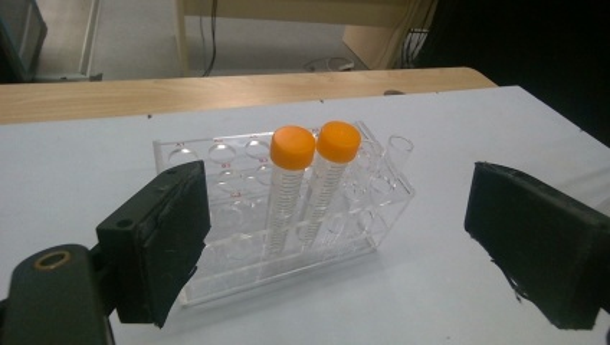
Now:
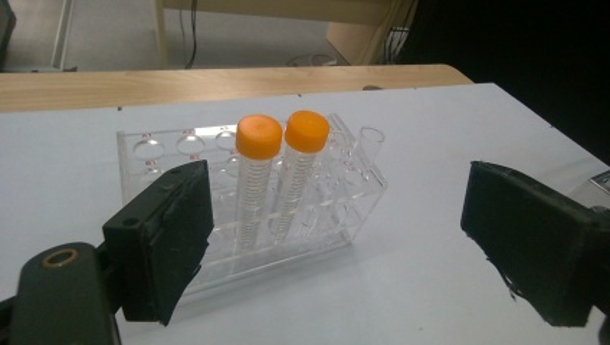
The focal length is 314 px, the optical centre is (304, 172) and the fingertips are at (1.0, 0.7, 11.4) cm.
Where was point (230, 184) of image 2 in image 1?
[258, 191]
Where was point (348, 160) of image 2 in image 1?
[376, 168]
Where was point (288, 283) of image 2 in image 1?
[314, 289]
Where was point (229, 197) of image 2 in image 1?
[259, 204]
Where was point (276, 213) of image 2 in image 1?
[306, 220]
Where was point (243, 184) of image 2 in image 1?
[276, 193]
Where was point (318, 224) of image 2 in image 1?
[344, 231]
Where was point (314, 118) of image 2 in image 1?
[345, 129]
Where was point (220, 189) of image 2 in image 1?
[248, 194]
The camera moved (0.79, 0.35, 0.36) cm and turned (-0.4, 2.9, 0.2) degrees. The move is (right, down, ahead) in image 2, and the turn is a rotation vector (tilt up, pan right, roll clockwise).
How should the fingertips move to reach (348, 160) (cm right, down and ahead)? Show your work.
Same point in image 1: (376, 168)
Lens distortion: small
Without the rotation = (376, 168) rotated by (0.4, -2.9, -0.2) degrees = (359, 166)
Shift in x = 359 - 348 = 11 px
Pixels from centre = 359 - 304 = 55 px
Depth = (focal length * move right - pixels from centre * move ahead) / shift = (314 * 0.79 - 55 * 0.36) / 11 = (248.06 - 19.8) / 11 = 228.26 / 11 = 20.8 cm
Right of the camera = (x - centre x) * depth / focal length = (348 - 304) * 20.8 / 314 = 2.9 cm
Down from the camera = (y - centre y) * depth / focal length = (160 - 172) * 20.8 / 314 = -0.8 cm
Offset = (right, down, depth) - fingertips = (2.9, -0.8, 20.8) - (1.0, 0.7, 11.4) = (1.9, -1.5, 9.4) cm
Between the fingers? no
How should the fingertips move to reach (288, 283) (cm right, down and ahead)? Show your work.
Same point in image 1: (314, 289)
Lens distortion: small
Without the rotation = (314, 289) rotated by (0.4, -2.9, -0.2) degrees = (299, 286)
Shift in x = 299 - 288 = 11 px
Pixels from centre = 299 - 304 = -5 px
Depth = (focal length * move right - pixels from centre * move ahead) / shift = (314 * 0.79 - (-5) * 0.36) / 11 = (248.06 - (-1.8)) / 11 = 249.86 / 11 = 22.7 cm
Right of the camera = (x - centre x) * depth / focal length = (288 - 304) * 22.7 / 314 = -1.2 cm
Down from the camera = (y - centre y) * depth / focal length = (283 - 172) * 22.7 / 314 = 8.0 cm
Offset = (right, down, depth) - fingertips = (-1.2, 8.0, 22.7) - (1.0, 0.7, 11.4) = (-2.2, 7.3, 11.3) cm
Between the fingers? no
